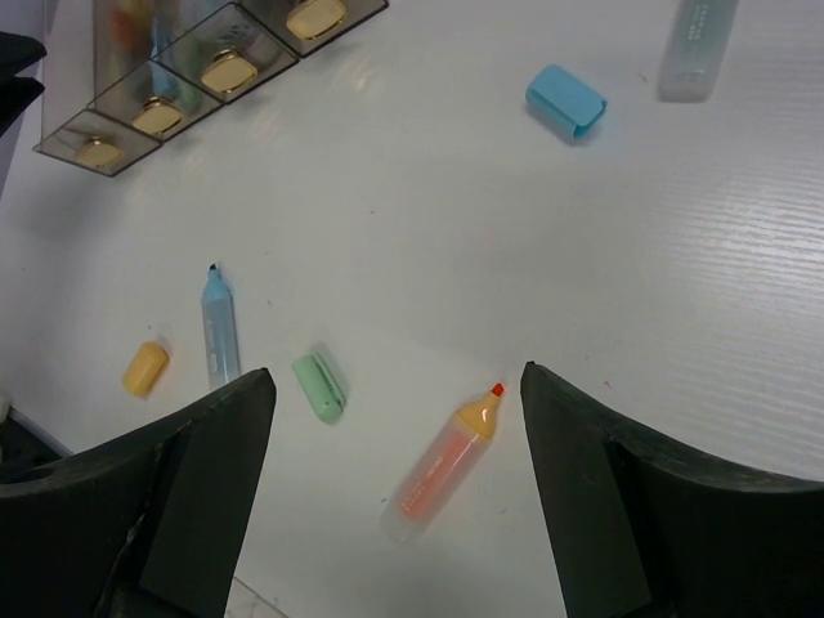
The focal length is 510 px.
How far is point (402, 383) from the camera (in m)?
0.29
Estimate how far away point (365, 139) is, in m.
0.34
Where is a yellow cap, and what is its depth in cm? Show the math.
Pixel: (149, 361)
Opposite edges: (130, 393), (159, 346)
Size in pixels = √((159 − 130)² + (393 − 346)²) = 55 px
Physical size ≈ 4.3 cm
Distance = focal length × physical size ÷ size in pixels = 510 × 4.3 ÷ 55 = 39.9 cm
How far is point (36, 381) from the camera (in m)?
0.49
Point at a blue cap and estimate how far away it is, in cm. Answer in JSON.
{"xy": [559, 95], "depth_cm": 25.7}
